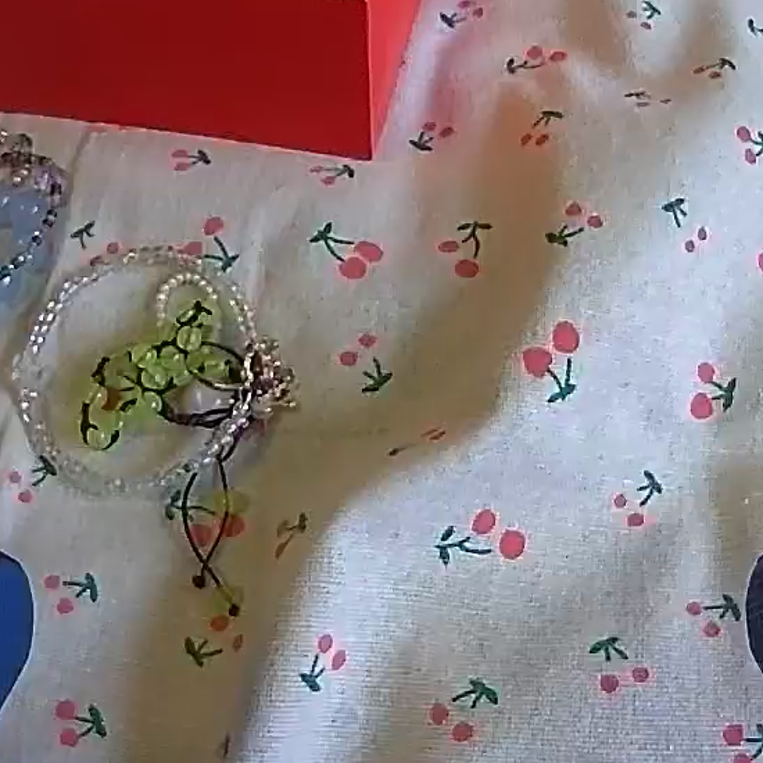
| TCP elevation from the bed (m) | 0.047 |
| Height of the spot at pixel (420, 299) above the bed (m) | 0.000 |
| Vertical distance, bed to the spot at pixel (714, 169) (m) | 0.015 |
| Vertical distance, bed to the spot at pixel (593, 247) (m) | 0.018 |
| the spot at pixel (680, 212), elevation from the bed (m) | 0.016 |
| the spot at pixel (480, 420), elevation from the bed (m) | 0.015 |
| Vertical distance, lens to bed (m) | 0.177 |
